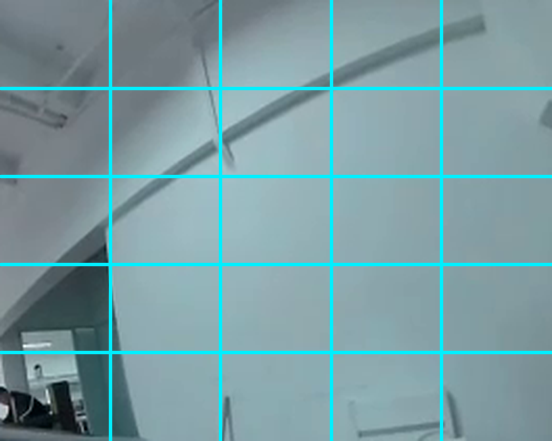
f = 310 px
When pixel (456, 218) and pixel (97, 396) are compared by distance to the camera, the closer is pixel (456, 218).
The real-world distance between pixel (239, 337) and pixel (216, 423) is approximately 43 cm.
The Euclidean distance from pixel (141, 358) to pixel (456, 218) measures 163 cm.
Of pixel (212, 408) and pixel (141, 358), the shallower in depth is pixel (212, 408).
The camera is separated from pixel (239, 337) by 126 cm.
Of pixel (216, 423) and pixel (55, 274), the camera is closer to pixel (216, 423).
